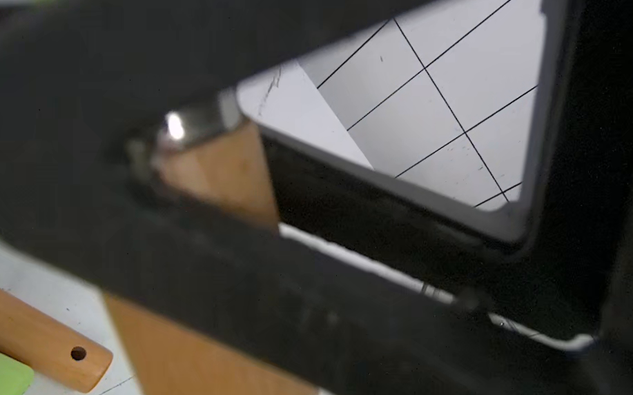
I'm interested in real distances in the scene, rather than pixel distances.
Q1. dist point (448, 109) to point (397, 144)?
A1. 7.2 cm

Q2. What's the straight distance from point (383, 101) over to point (451, 72)?
A2. 8.2 cm

Q3. So how far away from us is point (451, 72) in this picture?
A3. 50.0 cm

Q4. What's the z-distance of point (397, 144) from the camera?
A4. 55.8 cm

Q5. Can you tell how far point (418, 76) is from the camera?
A5. 51.6 cm

Q6. How far off is point (383, 101) from whoever took this picture?
A6. 54.3 cm

